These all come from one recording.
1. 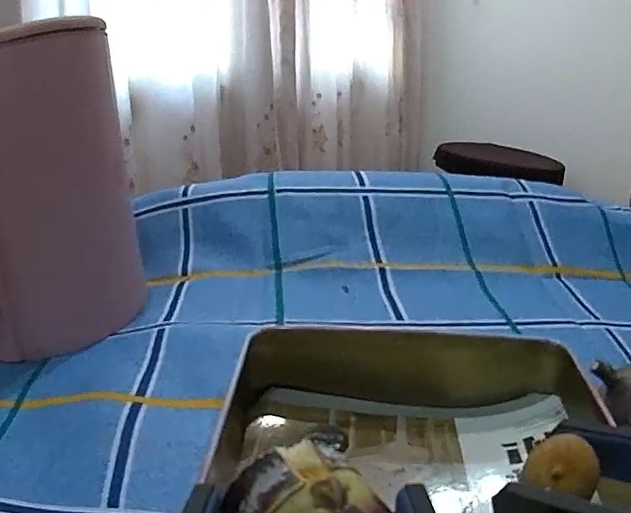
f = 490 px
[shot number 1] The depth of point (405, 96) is 234 centimetres.
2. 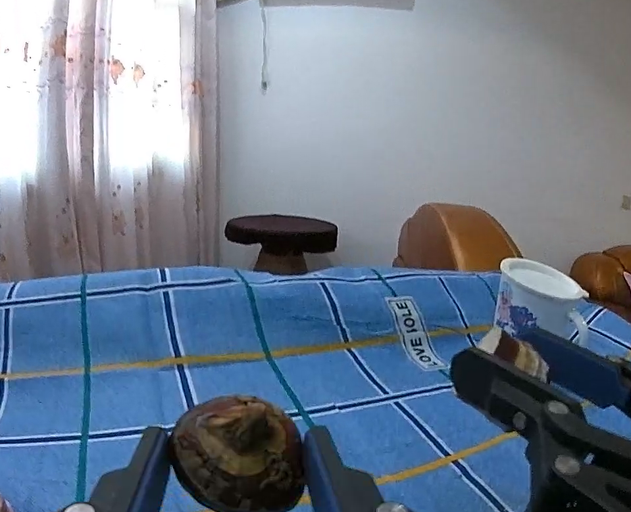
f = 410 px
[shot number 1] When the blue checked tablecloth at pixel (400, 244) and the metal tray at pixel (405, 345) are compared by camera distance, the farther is the blue checked tablecloth.
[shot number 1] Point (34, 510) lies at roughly 16 centimetres from the camera.
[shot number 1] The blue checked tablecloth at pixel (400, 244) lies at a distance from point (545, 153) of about 233 centimetres.
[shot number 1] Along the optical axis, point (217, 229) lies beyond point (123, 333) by 10 centimetres.
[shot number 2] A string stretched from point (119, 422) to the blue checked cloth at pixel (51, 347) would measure 11 centimetres.
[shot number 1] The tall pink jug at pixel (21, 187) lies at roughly 25 centimetres from the camera.
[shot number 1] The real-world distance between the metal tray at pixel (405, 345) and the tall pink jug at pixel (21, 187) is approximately 23 centimetres.
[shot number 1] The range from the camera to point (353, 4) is 187 centimetres.
